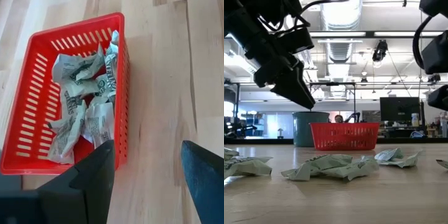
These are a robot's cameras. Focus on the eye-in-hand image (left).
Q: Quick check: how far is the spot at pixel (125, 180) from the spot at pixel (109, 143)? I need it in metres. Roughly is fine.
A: That's roughly 0.11 metres.
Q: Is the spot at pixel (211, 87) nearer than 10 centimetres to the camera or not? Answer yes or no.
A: no
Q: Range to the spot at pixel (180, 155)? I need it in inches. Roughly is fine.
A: It's roughly 7 inches from the lens.
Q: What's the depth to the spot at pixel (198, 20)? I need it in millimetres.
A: Roughly 224 millimetres.
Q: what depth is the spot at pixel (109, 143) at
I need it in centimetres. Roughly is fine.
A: 10 centimetres.
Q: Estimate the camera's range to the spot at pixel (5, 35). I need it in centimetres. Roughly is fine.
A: That's 36 centimetres.
